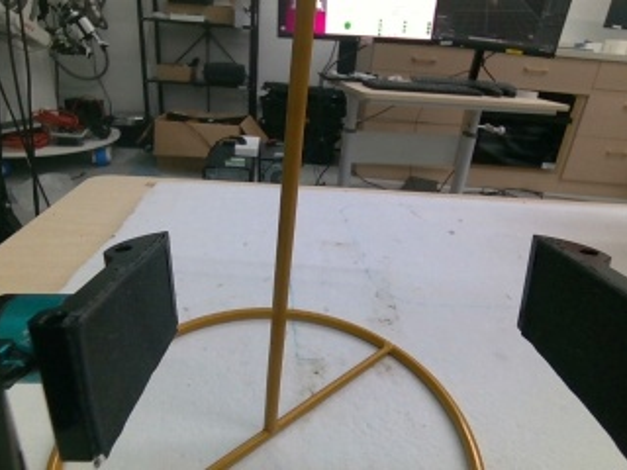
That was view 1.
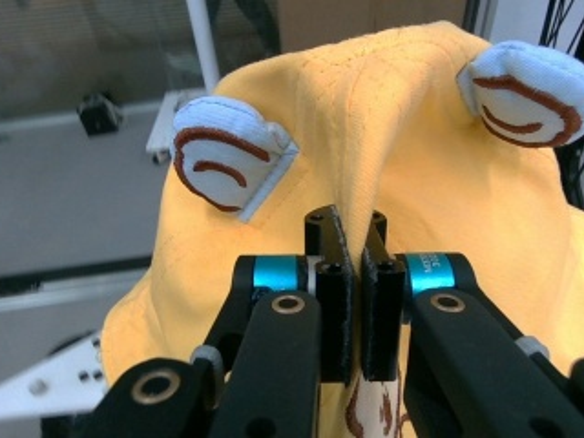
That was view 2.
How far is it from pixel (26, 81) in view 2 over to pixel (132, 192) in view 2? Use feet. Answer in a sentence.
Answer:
It's about 3.4 feet.
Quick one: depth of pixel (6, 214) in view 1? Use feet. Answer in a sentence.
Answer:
I'd say 3.7 feet.
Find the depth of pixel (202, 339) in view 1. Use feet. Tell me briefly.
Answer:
Approximately 0.8 feet.
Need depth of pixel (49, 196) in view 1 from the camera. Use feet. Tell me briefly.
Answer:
6.9 feet or so.
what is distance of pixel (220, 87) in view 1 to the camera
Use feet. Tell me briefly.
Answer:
Around 9.8 feet.
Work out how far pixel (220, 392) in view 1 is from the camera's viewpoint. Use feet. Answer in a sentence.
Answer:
Its depth is about 0.7 feet.
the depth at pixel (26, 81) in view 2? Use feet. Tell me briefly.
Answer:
Roughly 7.6 feet from the viewpoint.
